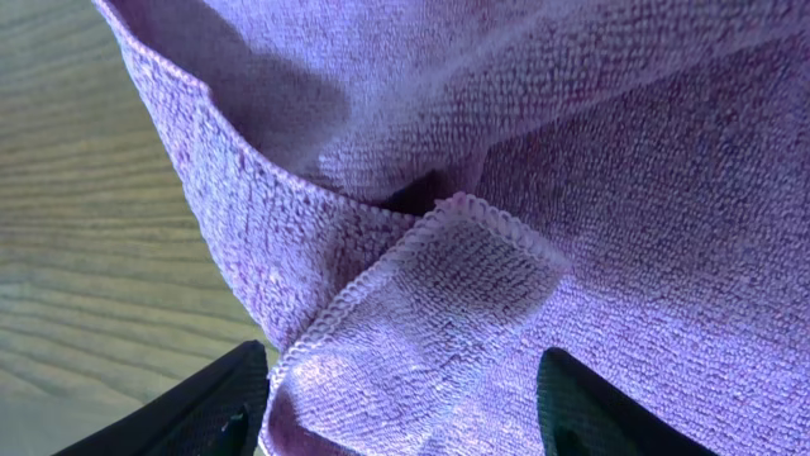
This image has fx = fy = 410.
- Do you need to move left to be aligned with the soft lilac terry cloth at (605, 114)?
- nope
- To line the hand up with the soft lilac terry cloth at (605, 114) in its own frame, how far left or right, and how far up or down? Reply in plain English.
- Aligning the claw with the soft lilac terry cloth at (605, 114) in the end effector's frame takes 0.052 m right and 0.054 m up.
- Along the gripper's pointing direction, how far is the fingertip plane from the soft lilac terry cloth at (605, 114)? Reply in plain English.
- The axial distance from the jaws to the soft lilac terry cloth at (605, 114) is 0.036 m.
